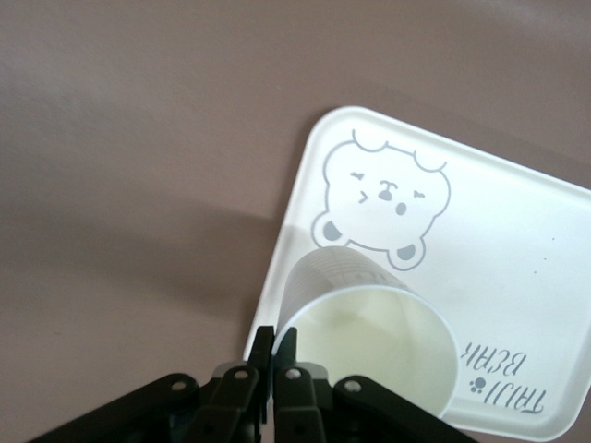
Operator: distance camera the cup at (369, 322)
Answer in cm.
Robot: 20.8 cm
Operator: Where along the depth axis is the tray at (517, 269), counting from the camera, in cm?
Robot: 29.5 cm
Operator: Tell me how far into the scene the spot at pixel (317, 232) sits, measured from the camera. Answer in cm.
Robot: 26.1 cm
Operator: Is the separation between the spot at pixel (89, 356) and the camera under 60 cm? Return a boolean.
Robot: True
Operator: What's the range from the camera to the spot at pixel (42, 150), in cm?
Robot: 22.6 cm
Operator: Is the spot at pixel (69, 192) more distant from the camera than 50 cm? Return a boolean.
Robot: False
